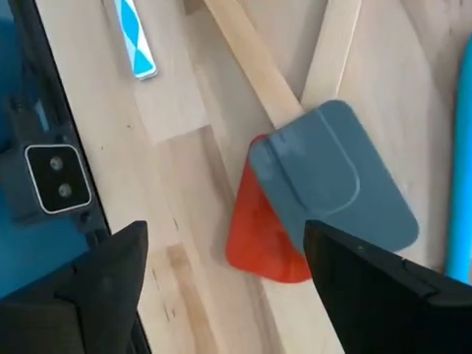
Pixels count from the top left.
The gripper-frame vertical offset from the gripper line to the red spatula blade at (261, 254) comes out to 0.055 m down.
The horizontal offset in the image from the tool tip to the grey silicone spatula blade at (323, 173) is 0.055 m right.
The distance from the camera to the grey silicone spatula blade at (323, 173) comes out to 0.170 m.
Only counting the approach direction, the red spatula blade at (261, 254) is forward of the fingertip plane by 0.069 m.
The sideways correction needed to align the end effector with the red spatula blade at (261, 254) is 0.026 m right.
